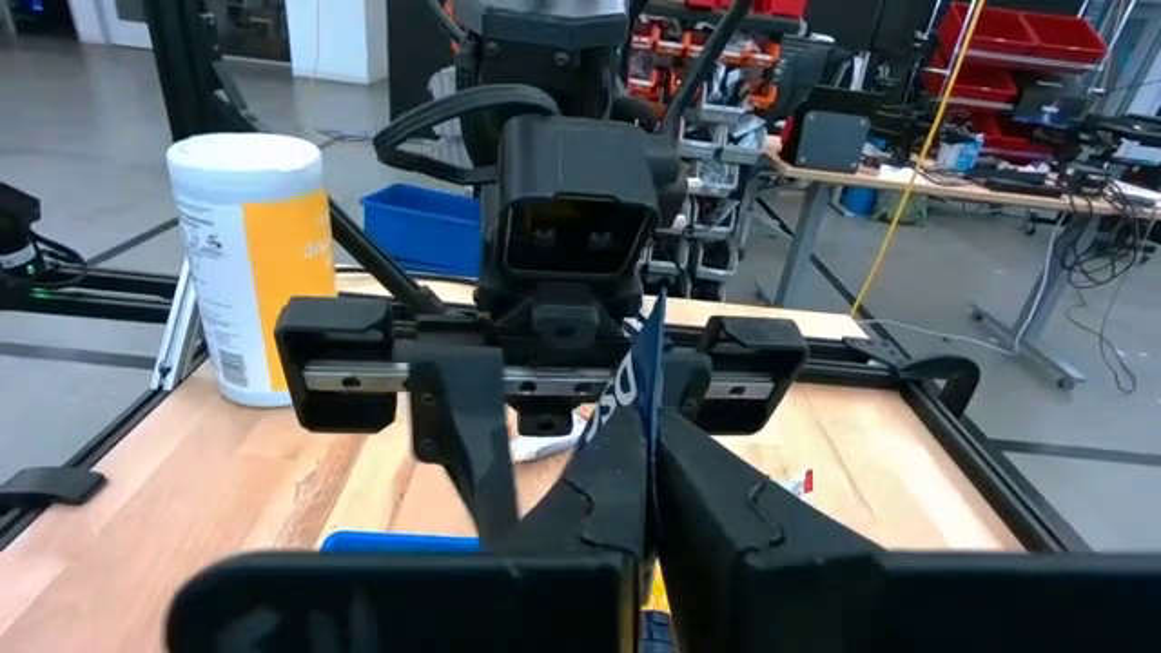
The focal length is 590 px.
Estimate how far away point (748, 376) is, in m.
0.219
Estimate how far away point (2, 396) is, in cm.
169.2
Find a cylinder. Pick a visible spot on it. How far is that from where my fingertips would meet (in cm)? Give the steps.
Where the fingertips would meet: pixel (640, 431), depth ≈ 10.9 cm
Cylinder: pixel (243, 175), depth ≈ 41.6 cm
Ahead = object depth - fingertip depth = 41.6 - 10.9 = 30.7 cm
Right of the fingertips ≈ -25.2 cm
Down from the fingertips ≈ -12.9 cm
Distance = √(ahead² + right² + down²) = √(30.7² + (-25.2)² + (-12.9)²) = 41.8 cm
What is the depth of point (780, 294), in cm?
275.6
